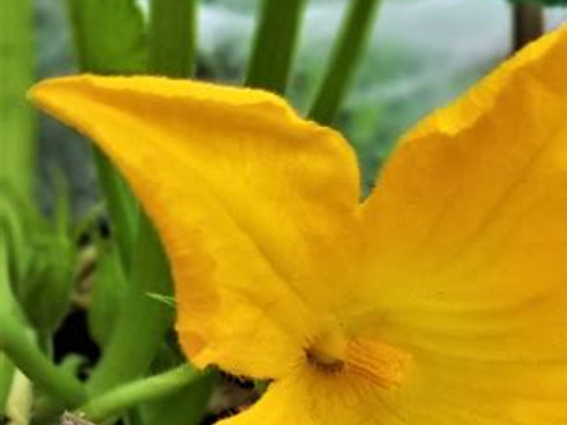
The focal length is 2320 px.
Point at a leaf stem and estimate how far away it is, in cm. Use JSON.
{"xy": [140, 392], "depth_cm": 41.9}
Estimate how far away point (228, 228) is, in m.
0.381
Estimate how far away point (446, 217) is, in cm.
41.4
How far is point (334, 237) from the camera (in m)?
0.406
